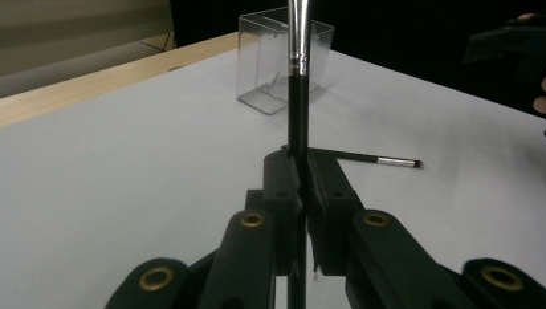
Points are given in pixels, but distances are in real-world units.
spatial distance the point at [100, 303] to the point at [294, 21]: 7.3 inches
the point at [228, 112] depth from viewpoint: 13.6 inches
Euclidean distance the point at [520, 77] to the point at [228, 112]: 11.9 inches
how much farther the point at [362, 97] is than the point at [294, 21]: 13.0 inches
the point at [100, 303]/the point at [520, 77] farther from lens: The point at [520, 77]
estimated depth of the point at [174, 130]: 12.0 inches
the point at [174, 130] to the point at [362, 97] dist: 10.5 inches
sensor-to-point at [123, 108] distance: 12.7 inches
